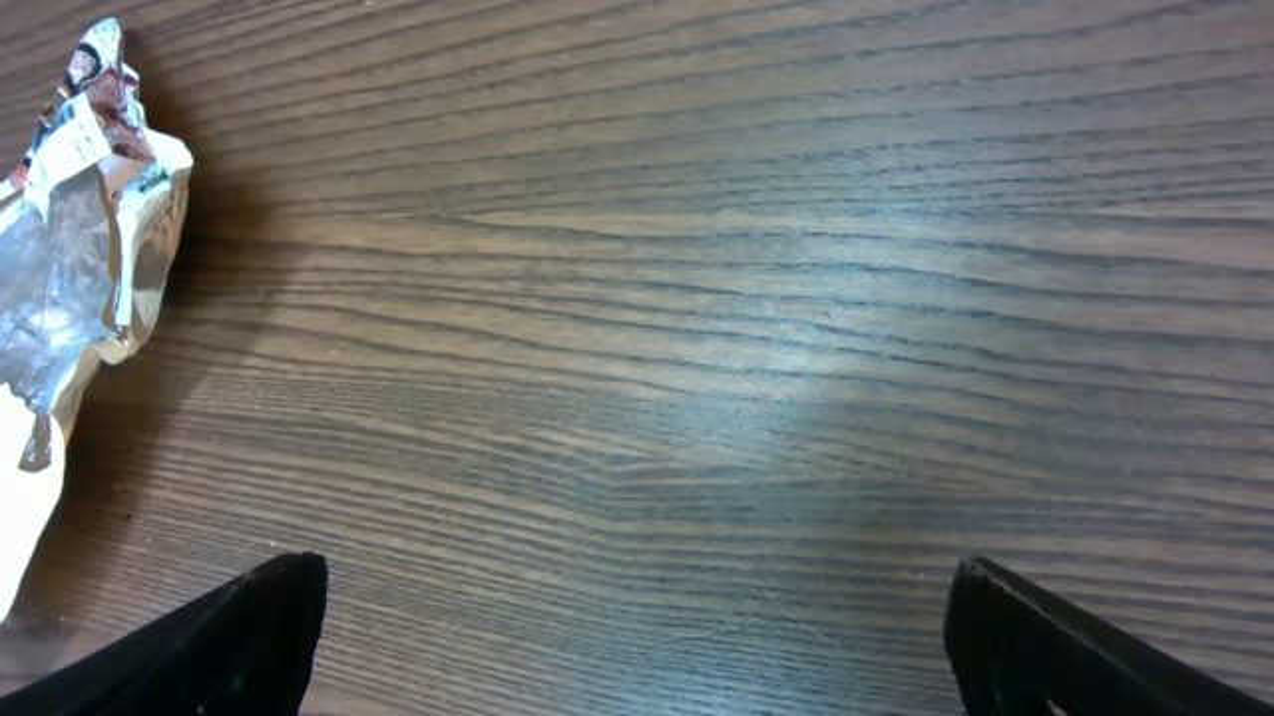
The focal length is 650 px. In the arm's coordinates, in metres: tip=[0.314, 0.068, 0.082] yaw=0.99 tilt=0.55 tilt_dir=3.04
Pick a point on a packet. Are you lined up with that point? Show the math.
Packet: at (94, 187)
Going straight down, the gripper lands at: (721, 493)
Gap right in the image ~ -0.200 m
Gap up in the image ~ 0.095 m
Image right, in the arm's axes = (cos(yaw), sin(yaw)) = (cos(0.99), sin(0.99)) = (0.549, 0.836)
Image up, in the arm's axes = (-sin(yaw), cos(yaw)) = (-0.836, 0.549)
Move = gap right * image right + gap up * image up = -0.200 * (0.549, 0.836) + 0.095 * (-0.836, 0.549) = (-0.189, -0.115) m
New position = tip + move = (0.314, 0.068) + (-0.189, -0.115) = (0.125, -0.047) m
Length of the move = sqrt((-0.189)**2 + (-0.115)**2) = 0.221 m
Lined up (within 0.02 m)? 0.221 >= 0.02, so no
